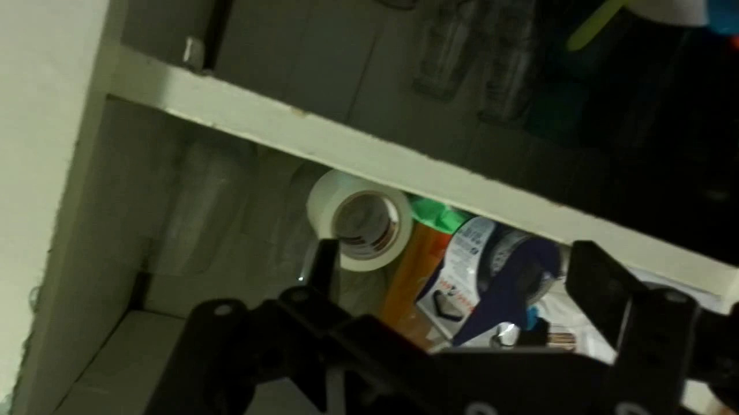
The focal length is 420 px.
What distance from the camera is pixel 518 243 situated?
0.264 m

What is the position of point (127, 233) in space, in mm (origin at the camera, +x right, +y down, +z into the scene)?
(-166, 17, 288)

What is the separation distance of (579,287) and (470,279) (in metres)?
0.122

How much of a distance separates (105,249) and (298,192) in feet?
0.466

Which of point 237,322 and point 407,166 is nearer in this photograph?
point 237,322

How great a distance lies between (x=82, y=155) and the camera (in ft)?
0.572

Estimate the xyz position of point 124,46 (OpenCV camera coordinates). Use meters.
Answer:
(-0.106, -0.070, 0.181)

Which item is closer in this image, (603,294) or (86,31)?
(603,294)

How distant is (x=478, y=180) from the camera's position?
0.765 ft

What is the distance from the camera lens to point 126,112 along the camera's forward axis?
215mm

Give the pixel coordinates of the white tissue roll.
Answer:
(331, 202)

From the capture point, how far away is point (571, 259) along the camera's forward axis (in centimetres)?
15.8

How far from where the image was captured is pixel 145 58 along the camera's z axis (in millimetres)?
183

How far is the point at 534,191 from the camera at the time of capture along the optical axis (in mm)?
575

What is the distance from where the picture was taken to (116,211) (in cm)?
26.3

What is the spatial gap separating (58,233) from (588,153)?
58.2 cm

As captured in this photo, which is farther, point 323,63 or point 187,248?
point 323,63

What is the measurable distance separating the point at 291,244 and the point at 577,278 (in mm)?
301
